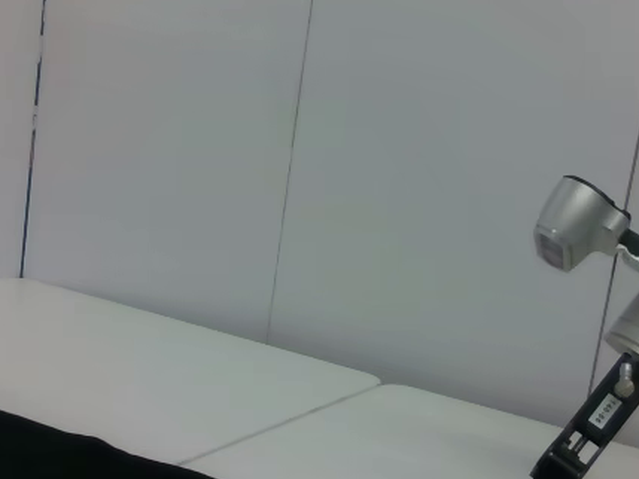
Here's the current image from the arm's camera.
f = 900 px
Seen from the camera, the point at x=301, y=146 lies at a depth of 104 centimeters.
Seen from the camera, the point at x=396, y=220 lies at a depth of 100 centimeters.
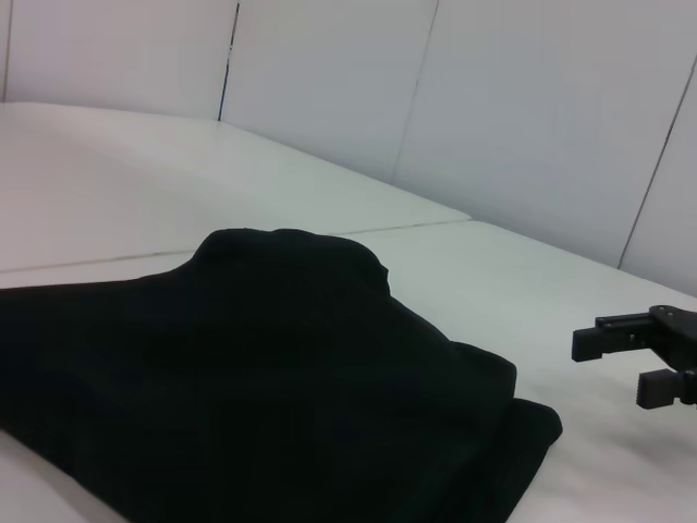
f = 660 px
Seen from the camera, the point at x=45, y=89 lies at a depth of 100 centimeters.
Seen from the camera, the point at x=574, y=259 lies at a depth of 86 centimeters.
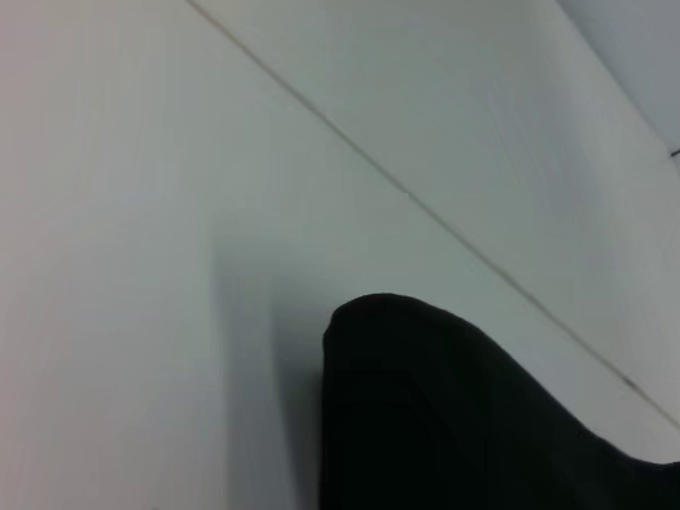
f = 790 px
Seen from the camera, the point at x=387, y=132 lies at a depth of 36 centimeters.
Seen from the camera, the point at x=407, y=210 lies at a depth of 34 centimeters.
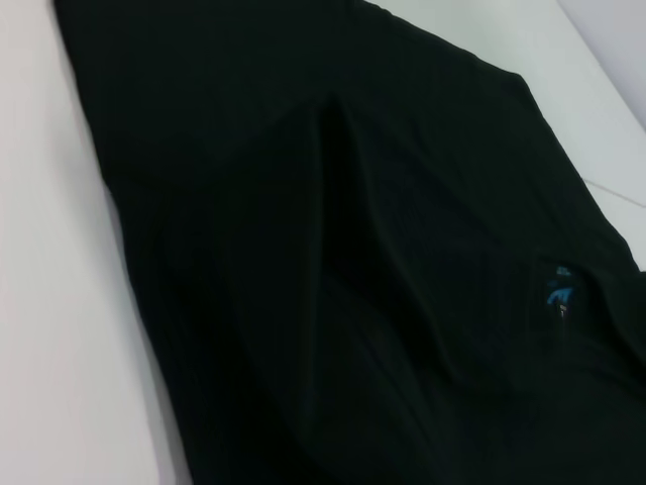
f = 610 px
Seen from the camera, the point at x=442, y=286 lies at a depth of 34 centimeters.
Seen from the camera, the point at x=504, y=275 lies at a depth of 39 centimeters.
